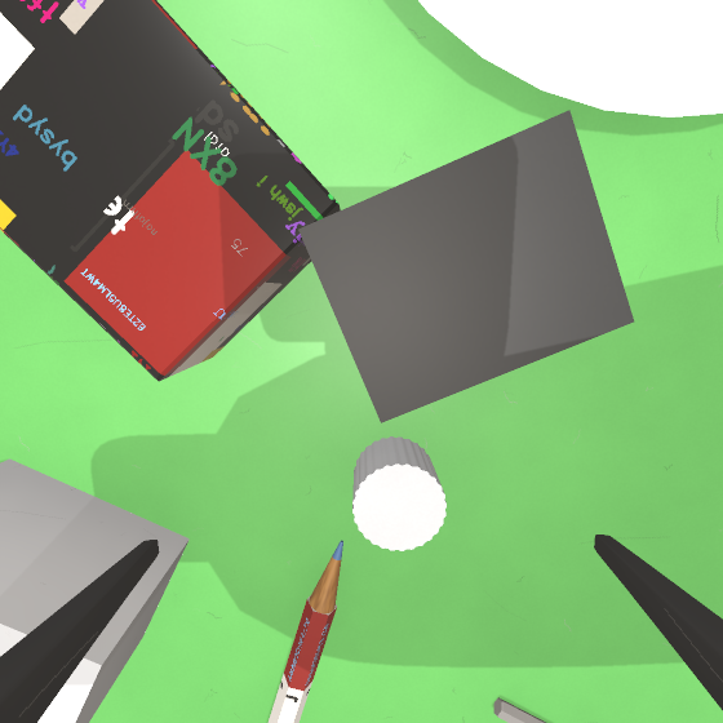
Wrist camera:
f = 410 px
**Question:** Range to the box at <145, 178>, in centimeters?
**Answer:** 8.4 cm from the camera.

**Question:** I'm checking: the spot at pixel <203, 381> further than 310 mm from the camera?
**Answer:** No.

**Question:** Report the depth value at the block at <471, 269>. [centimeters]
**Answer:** It's 6.9 cm away.

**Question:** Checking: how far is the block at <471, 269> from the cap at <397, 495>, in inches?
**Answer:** Best guess: 2.7 in.

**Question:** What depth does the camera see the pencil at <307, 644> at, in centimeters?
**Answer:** About 13.3 cm.

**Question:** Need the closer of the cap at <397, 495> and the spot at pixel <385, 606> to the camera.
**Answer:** Pretty sure it's the cap at <397, 495>.

